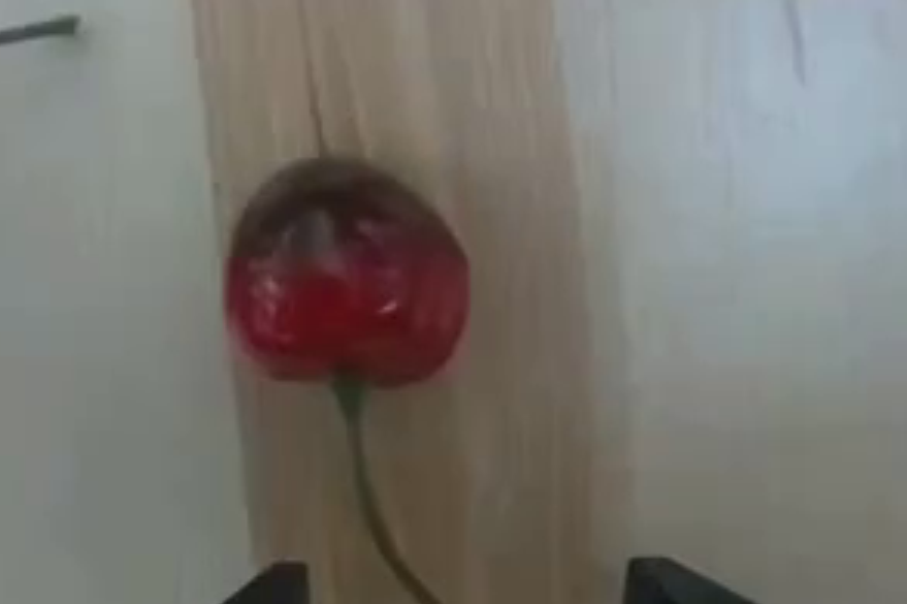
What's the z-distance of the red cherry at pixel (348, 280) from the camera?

4 in

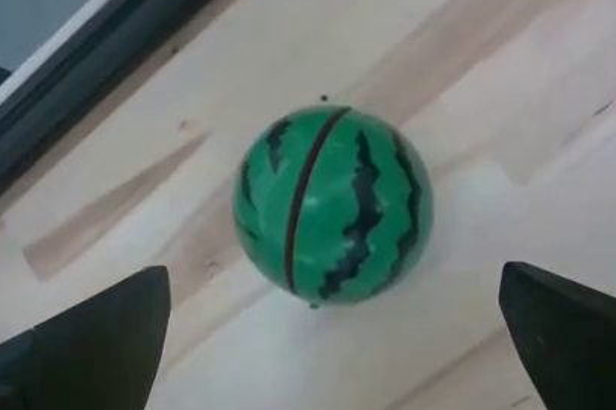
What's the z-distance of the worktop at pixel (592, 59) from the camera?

7 in

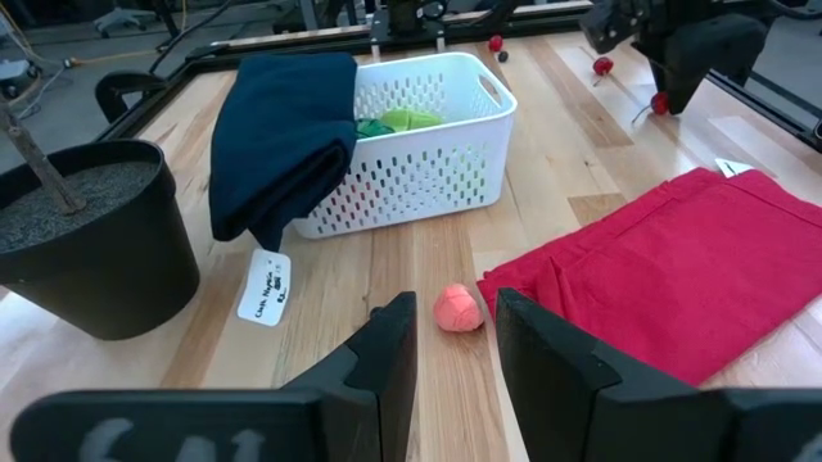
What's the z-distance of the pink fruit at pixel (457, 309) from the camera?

10 in

